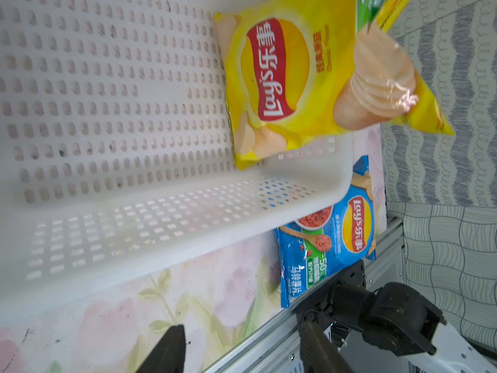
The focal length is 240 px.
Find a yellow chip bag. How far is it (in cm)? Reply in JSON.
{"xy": [318, 79], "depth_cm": 19.5}
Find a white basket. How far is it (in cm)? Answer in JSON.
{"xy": [78, 181], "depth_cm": 20.7}
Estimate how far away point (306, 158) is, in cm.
29.5
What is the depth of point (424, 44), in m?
0.484
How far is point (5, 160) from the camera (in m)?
0.181
